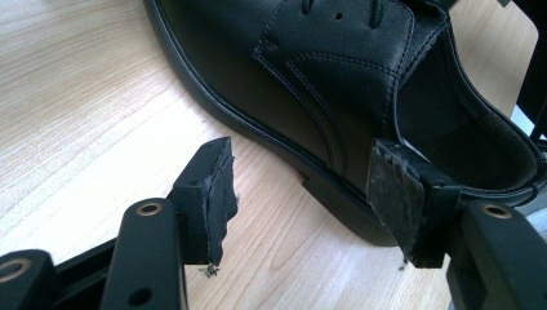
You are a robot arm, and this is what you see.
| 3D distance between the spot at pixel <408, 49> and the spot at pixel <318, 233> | 12.2 cm |
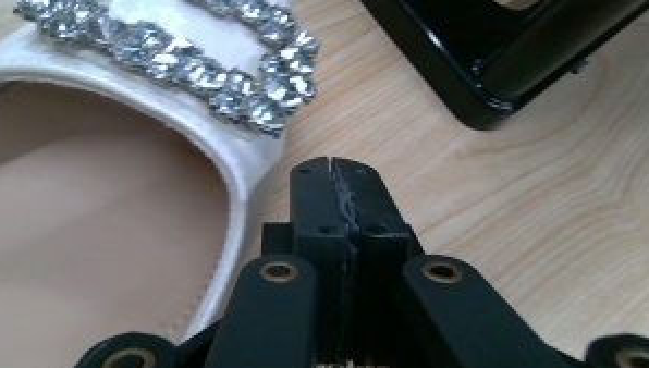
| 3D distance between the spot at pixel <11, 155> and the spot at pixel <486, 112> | 14.2 cm |
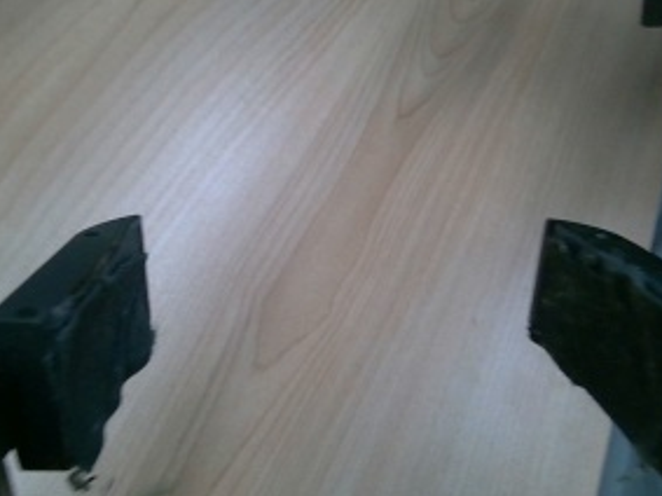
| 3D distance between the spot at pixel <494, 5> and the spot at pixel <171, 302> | 23.2 cm |
